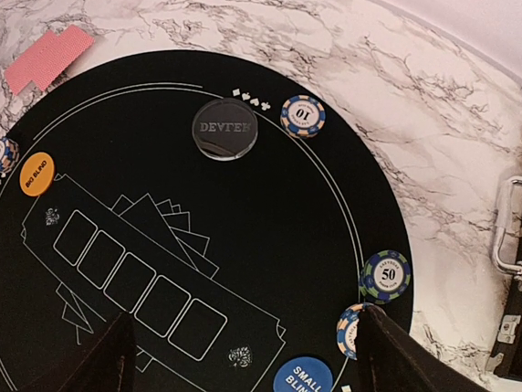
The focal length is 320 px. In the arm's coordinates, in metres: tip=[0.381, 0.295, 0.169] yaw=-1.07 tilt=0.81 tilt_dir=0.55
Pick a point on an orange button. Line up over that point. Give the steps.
Orange button: at (36, 176)
Going straight down, the gripper lands at: (254, 303)
Error right in the picture ≈ -0.225 m
Error up in the picture ≈ 0.112 m
Picture right, in the arm's axes = (cos(yaw), sin(yaw)) = (cos(-1.07), sin(-1.07)) = (0.480, -0.877)
Picture up, in the arm's axes = (-sin(yaw), cos(yaw)) = (0.877, 0.480)
Move = error right · picture right + error up · picture up = -0.225 · (0.480, -0.877) + 0.112 · (0.877, 0.480) = (-0.010, 0.251) m
Target = tip + move = (0.381, 0.295) + (-0.010, 0.251) = (0.371, 0.546) m
Length of the move = √((-0.010)² + 0.251²) = 0.251 m
Already lined up (within 0.02 m)? 0.251 ≥ 0.02, so no
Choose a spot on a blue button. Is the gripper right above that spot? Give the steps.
Blue button: at (304, 374)
Going straight down, the gripper lands at: (254, 303)
Error right in the picture ≈ 0.039 m
Error up in the picture ≈ -0.061 m
Picture right, in the arm's axes = (cos(yaw), sin(yaw)) = (cos(-1.07), sin(-1.07)) = (0.480, -0.877)
Picture up, in the arm's axes = (-sin(yaw), cos(yaw)) = (0.877, 0.480)
Move = error right · picture right + error up · picture up = 0.039 · (0.480, -0.877) + (-0.061) · (0.877, 0.480) = (-0.035, -0.063) m
Target = tip + move = (0.381, 0.295) + (-0.035, -0.063) = (0.346, 0.232) m
Length of the move = √((-0.035)² + (-0.063)²) = 0.072 m
Lined up (within 0.02 m)? 0.072 ≥ 0.02, so no
